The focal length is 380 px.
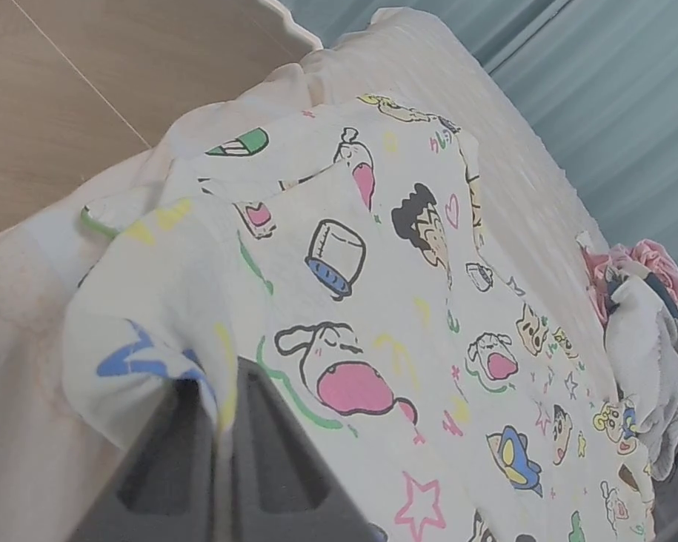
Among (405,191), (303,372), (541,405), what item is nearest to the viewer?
(303,372)

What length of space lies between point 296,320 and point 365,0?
1512 millimetres

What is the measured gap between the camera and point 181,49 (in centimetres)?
80.5

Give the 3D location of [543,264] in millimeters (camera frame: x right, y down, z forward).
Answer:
(229, 2, 434)

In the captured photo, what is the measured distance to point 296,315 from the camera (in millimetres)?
123

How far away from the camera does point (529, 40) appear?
1.17 meters

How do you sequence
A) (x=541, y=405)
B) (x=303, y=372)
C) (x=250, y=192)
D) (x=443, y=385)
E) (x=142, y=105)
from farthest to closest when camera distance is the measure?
(x=142, y=105)
(x=541, y=405)
(x=443, y=385)
(x=250, y=192)
(x=303, y=372)

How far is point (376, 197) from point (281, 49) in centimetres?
123.8

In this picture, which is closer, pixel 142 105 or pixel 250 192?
pixel 250 192

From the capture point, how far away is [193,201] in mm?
112

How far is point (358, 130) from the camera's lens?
19.6 centimetres

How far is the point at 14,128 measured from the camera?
0.43m

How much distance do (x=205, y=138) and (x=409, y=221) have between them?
0.364ft

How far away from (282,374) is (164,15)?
3.591 ft

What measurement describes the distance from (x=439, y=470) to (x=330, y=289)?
0.07 meters

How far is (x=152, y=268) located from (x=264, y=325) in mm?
36

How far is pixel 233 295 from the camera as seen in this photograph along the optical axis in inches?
4.14

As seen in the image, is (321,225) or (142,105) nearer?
(321,225)

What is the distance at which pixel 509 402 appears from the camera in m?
0.23

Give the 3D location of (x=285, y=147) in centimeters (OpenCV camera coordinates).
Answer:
(-2.2, -5.3, 16.1)

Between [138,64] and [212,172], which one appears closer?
[212,172]

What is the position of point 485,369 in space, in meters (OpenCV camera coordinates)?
(0.085, 0.058, 0.231)

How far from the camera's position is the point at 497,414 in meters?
0.21
